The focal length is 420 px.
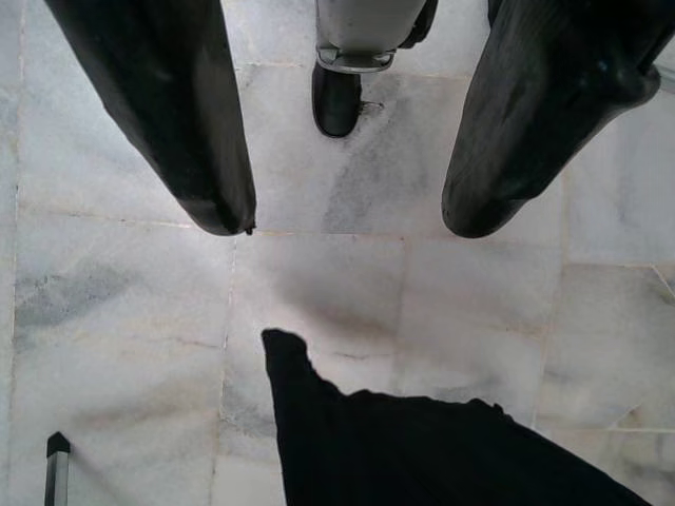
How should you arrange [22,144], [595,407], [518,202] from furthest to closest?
[595,407]
[22,144]
[518,202]

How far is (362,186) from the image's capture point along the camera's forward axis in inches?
24.75

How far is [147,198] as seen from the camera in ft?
1.997

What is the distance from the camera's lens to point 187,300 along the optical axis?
2.087 feet

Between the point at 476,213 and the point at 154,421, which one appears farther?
the point at 154,421

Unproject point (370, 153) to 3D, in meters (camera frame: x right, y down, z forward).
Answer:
(0.046, -0.153, 0.621)

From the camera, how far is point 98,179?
59.8 centimetres

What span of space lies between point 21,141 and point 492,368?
782 mm

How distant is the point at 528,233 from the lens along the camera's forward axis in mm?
666

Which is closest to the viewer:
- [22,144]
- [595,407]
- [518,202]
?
[518,202]

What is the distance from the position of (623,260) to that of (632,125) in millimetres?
214

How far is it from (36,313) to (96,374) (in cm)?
12.5

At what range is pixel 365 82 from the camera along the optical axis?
1.972ft

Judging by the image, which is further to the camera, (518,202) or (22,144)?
(22,144)

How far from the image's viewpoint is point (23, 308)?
618 mm

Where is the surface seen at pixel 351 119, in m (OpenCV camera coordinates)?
(0.017, -0.190, 0.584)

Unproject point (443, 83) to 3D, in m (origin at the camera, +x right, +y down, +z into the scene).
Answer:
(0.151, -0.251, 0.611)

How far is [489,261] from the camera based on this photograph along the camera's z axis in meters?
0.667

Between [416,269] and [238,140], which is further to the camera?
[416,269]

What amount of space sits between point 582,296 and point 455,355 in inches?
9.17

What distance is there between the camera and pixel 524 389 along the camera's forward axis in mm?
706

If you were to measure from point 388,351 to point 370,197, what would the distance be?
9.65 inches

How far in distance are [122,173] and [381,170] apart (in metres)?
0.373
